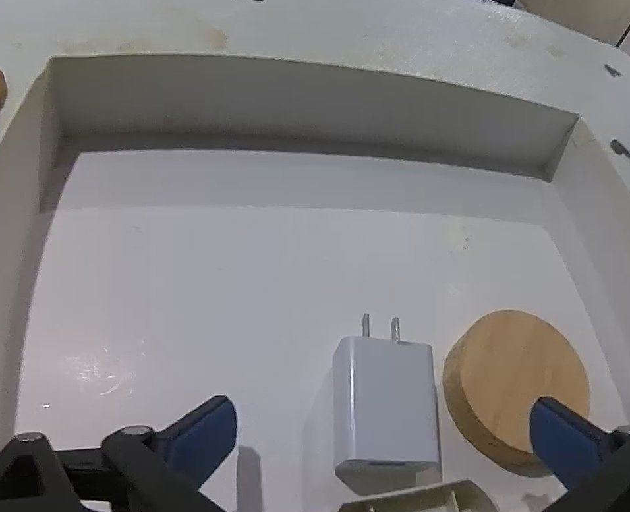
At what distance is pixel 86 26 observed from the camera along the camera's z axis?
0.315m

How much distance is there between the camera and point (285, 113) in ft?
0.841

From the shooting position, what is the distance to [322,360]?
19.5 cm

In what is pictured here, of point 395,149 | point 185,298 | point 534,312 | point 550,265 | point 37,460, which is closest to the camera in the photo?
point 37,460

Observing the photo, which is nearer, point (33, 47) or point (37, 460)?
point (37, 460)

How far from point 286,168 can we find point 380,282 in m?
0.081

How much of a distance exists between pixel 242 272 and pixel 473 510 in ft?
0.440

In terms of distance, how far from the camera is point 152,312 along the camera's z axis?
193 mm

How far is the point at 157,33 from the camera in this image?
12.62 inches

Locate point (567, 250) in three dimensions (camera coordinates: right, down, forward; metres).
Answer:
(0.149, -0.005, 0.266)

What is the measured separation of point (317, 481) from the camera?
0.542ft

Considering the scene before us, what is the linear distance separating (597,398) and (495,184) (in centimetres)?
14.3

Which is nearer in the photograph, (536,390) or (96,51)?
(536,390)

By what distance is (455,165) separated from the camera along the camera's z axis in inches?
11.31

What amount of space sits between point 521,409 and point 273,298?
11.2cm

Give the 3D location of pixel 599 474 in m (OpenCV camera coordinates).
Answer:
(0.049, 0.038, 0.070)

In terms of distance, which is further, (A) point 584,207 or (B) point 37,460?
(A) point 584,207

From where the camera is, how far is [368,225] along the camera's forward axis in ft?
0.800

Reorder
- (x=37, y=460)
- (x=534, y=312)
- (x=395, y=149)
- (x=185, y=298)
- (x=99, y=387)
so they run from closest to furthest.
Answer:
(x=37, y=460) < (x=99, y=387) < (x=185, y=298) < (x=534, y=312) < (x=395, y=149)

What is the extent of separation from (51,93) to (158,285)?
11.7 centimetres

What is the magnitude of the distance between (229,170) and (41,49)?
0.629 ft

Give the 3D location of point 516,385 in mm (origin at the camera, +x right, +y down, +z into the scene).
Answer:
(81, 53, 183)

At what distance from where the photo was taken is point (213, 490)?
156 mm
